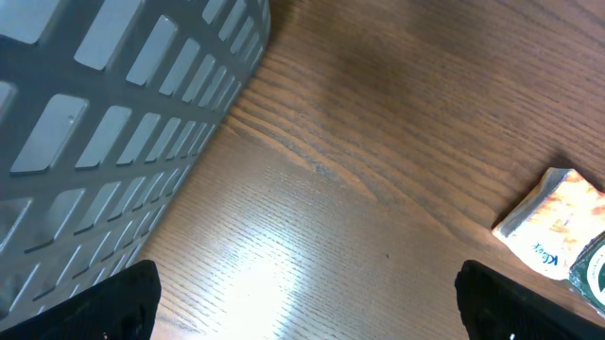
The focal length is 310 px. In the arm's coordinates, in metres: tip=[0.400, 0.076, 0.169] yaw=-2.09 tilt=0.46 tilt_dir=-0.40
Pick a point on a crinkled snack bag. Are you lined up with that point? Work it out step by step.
Crinkled snack bag: pixel (553, 225)
Spot straight below the gripper: (316, 208)
Gap right in the picture ≈ 0.182 m
Gap up in the picture ≈ -0.008 m
Picture right, in the arm's axes = (cos(yaw), sin(yaw)) = (cos(-2.09), sin(-2.09)) = (-0.496, -0.868)
Picture up, in the arm's axes = (-sin(yaw), cos(yaw)) = (0.868, -0.496)
Move = gap right × picture right + gap up × picture up = 0.182 × (-0.496, -0.868) + (-0.008) × (0.868, -0.496) = (-0.097, -0.154) m
Goal = tip + move = (0.400, 0.076) + (-0.097, -0.154) = (0.303, -0.078) m
Distance to move = √((-0.097)² + (-0.154)²) = 0.182 m
Lined up (within 0.02 m)? 0.182 ≥ 0.02, so no
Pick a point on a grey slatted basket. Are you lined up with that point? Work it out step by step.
Grey slatted basket: pixel (127, 71)
Spot straight below the gripper: (316, 208)
Gap right in the picture ≈ -0.068 m
Gap up in the picture ≈ 0.071 m
Picture right, in the arm's axes = (cos(yaw), sin(yaw)) = (cos(-2.09), sin(-2.09)) = (-0.496, -0.868)
Picture up, in the arm's axes = (-sin(yaw), cos(yaw)) = (0.868, -0.496)
Move = gap right × picture right + gap up × picture up = -0.068 × (-0.496, -0.868) + 0.071 × (0.868, -0.496) = (0.095, 0.024) m
Goal = tip + move = (0.400, 0.076) + (0.095, 0.024) = (0.495, 0.100) m
Distance to move = √(0.095² + 0.024²) = 0.098 m
Lined up (within 0.02 m)? 0.098 ≥ 0.02, so no
